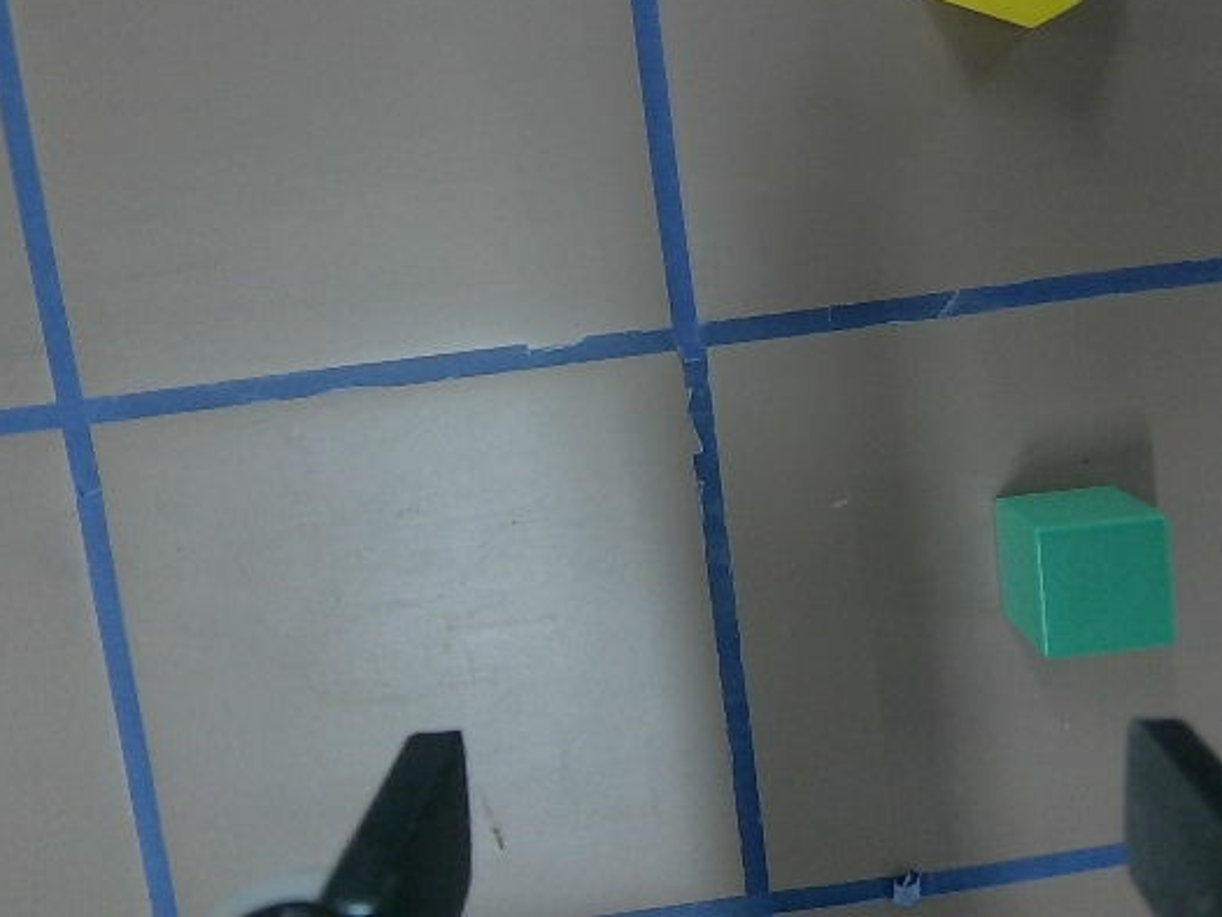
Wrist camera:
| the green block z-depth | 39.1cm. |
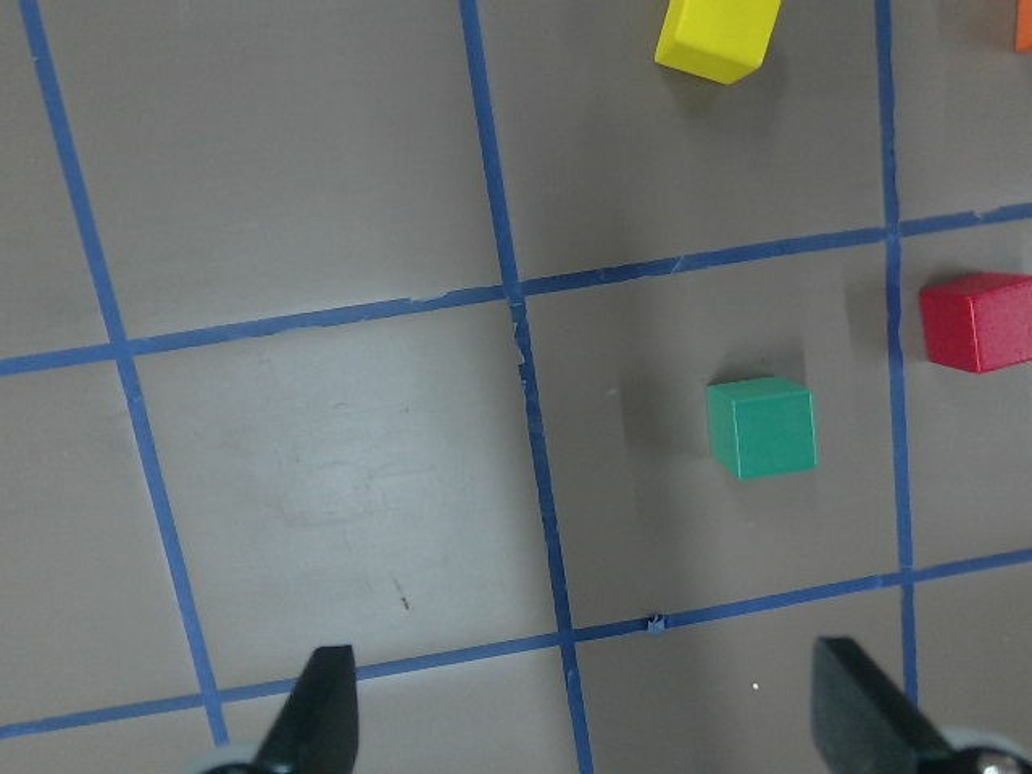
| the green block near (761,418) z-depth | 44.2cm. |
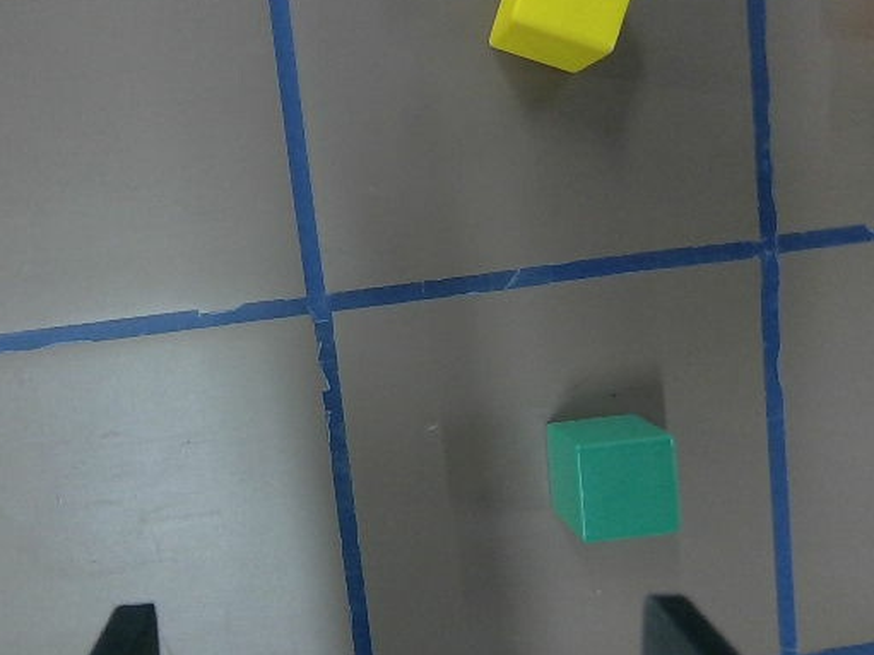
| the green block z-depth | 38.7cm. |
